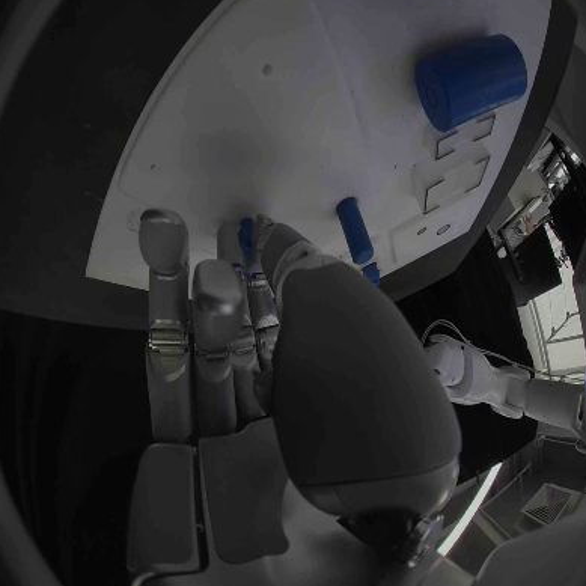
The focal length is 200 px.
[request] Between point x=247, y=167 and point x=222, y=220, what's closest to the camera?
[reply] Point x=247, y=167 is closer.
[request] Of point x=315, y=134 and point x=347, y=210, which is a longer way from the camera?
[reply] Point x=347, y=210 is farther.
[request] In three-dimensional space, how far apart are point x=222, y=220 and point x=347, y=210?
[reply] Straight line: 3.3 inches.
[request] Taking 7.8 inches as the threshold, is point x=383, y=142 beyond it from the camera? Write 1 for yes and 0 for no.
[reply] 0
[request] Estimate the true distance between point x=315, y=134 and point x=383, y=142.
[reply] Looks like 2.2 inches.
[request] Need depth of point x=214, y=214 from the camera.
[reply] Approximately 4.5 inches.
